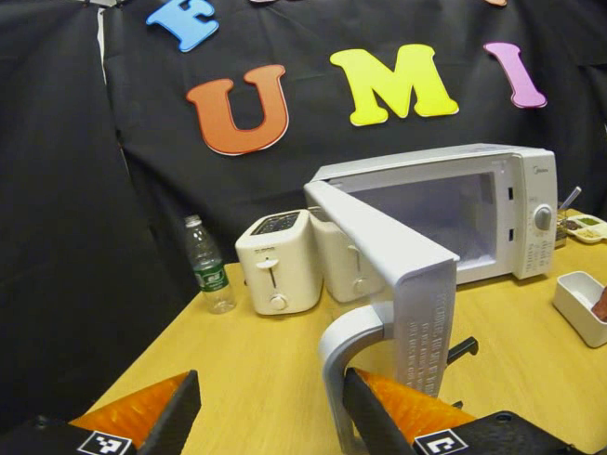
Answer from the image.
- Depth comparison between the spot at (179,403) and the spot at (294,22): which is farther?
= spot at (294,22)
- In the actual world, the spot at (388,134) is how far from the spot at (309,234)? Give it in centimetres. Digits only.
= 48.5
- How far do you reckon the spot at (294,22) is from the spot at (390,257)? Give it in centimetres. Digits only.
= 93.0
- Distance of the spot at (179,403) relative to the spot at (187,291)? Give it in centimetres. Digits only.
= 83.9
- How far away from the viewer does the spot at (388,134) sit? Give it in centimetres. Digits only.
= 77.6
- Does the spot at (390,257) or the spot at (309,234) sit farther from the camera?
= spot at (309,234)
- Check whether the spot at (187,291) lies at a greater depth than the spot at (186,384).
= Yes.
